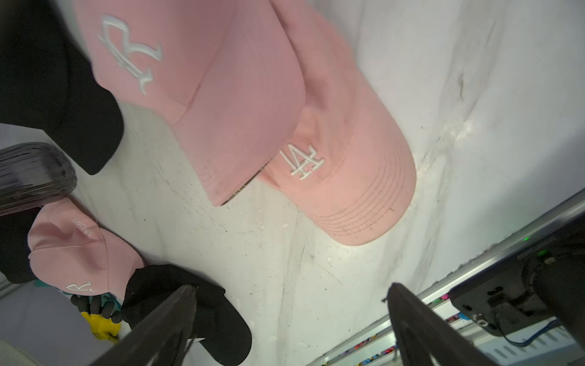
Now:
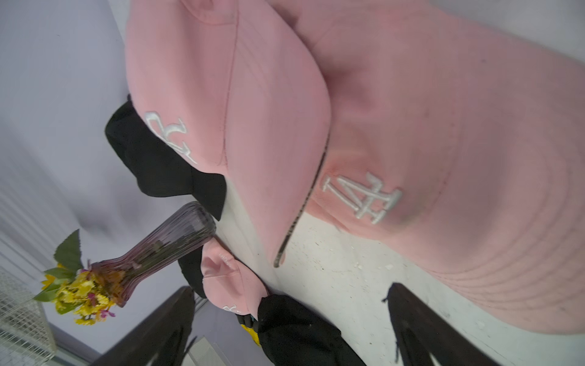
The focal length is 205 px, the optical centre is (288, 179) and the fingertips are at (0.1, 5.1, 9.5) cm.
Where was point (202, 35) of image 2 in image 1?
out of view
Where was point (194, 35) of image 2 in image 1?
out of view
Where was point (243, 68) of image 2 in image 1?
[240, 36]
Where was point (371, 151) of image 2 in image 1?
[317, 132]
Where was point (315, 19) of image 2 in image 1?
[303, 37]
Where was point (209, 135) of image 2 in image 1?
[186, 74]
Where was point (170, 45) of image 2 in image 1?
out of view
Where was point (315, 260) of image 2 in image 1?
[220, 223]
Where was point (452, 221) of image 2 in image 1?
[340, 184]
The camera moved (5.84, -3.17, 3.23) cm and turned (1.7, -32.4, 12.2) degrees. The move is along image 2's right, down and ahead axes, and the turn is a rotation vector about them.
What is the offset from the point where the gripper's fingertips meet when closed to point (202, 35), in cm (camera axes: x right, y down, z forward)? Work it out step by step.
Same point in image 1: out of view, so can't triangulate
Estimated depth ~ 13.0 cm
Right of the camera ~ -5.5 cm
Down from the camera ~ -8.5 cm
From the fingertips = (right, down, depth) - fingertips = (-5.5, -8.5, 13.0) - (0.1, 5.1, 9.5) = (-5.6, -13.6, 3.5) cm
Between the fingers? no
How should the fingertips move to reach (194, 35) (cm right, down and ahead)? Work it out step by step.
Same point in image 1: out of view, so can't triangulate
Estimated depth ~ 13.0 cm
Right of the camera ~ -6.0 cm
Down from the camera ~ -8.5 cm
From the fingertips = (right, down, depth) - fingertips = (-6.0, -8.5, 13.0) - (0.1, 5.1, 9.5) = (-6.1, -13.6, 3.5) cm
Between the fingers? no
